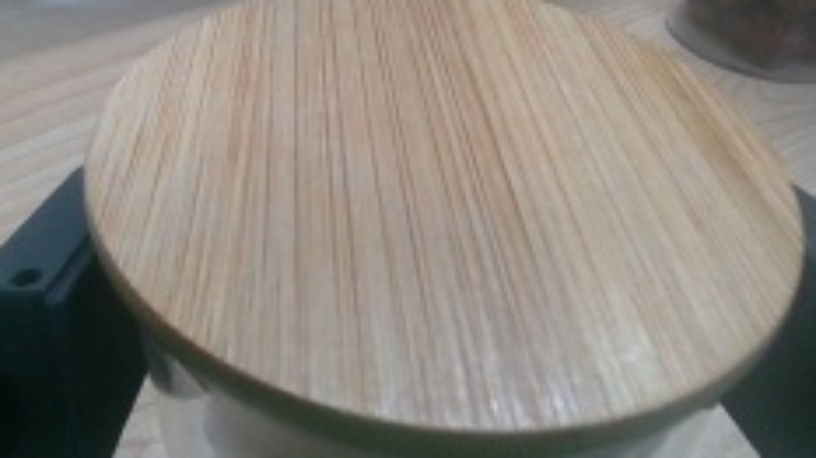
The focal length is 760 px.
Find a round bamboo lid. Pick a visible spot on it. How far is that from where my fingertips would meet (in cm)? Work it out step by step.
Where the fingertips would meet: at (414, 197), depth ≈ 11.4 cm
Round bamboo lid: at (446, 218), depth ≈ 5.7 cm
Forward = object depth - fingertip depth = 5.7 - 11.4 = -5.7 cm
Right of the fingertips ≈ -0.2 cm
Down from the fingertips ≈ -0.2 cm
Total distance = √(forward² + right² + down²) = √((-5.7)² + (-0.2)² + (-0.2)²) = 5.7 cm
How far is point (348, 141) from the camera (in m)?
0.065
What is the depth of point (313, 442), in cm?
4.9
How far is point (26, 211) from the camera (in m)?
0.191
